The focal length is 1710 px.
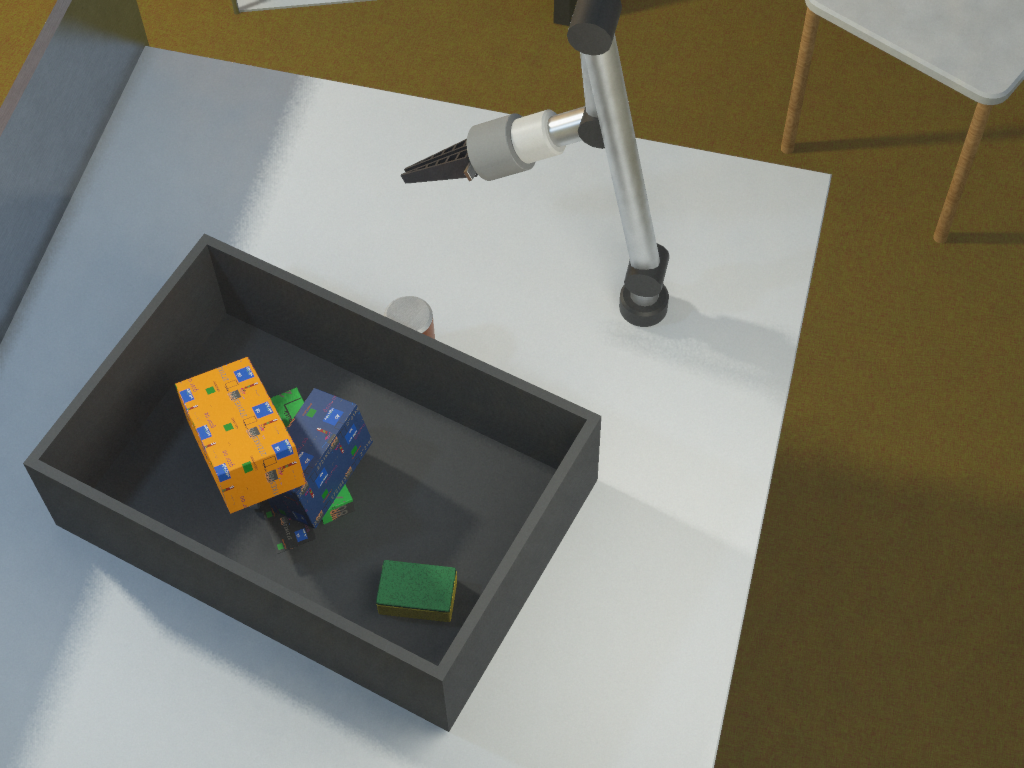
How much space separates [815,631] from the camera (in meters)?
3.080

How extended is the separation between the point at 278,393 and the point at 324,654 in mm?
416

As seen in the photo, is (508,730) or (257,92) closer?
(508,730)

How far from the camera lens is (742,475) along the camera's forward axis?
2.285 m

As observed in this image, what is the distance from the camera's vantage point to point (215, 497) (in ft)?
7.465

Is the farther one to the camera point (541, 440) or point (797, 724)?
point (797, 724)

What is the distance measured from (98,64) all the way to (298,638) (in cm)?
96.5

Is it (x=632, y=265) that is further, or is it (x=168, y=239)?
(x=168, y=239)

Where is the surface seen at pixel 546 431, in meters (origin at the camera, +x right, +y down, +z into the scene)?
(0.045, 0.062, 2.218)

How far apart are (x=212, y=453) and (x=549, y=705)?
521mm

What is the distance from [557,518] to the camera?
2156 mm

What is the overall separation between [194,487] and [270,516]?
0.124 meters

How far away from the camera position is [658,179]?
254.7cm

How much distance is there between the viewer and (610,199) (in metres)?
2.528

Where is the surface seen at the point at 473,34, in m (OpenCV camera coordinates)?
(-0.087, -0.787, 3.842)

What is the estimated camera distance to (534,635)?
2.169m

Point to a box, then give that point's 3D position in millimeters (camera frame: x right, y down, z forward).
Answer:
(323,455), at (-239, 91, 2166)

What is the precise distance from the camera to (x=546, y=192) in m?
2.537
